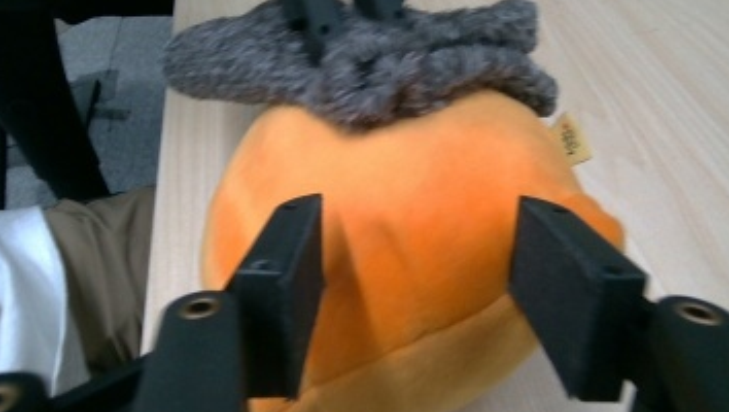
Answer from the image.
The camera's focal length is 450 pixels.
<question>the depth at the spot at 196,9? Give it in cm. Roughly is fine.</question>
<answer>35</answer>
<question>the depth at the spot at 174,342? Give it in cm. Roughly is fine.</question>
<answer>6</answer>
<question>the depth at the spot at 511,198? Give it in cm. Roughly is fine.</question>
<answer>10</answer>
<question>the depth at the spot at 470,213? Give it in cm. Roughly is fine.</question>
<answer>10</answer>
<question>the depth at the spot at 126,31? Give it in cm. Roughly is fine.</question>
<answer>152</answer>
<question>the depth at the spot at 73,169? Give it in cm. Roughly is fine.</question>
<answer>47</answer>
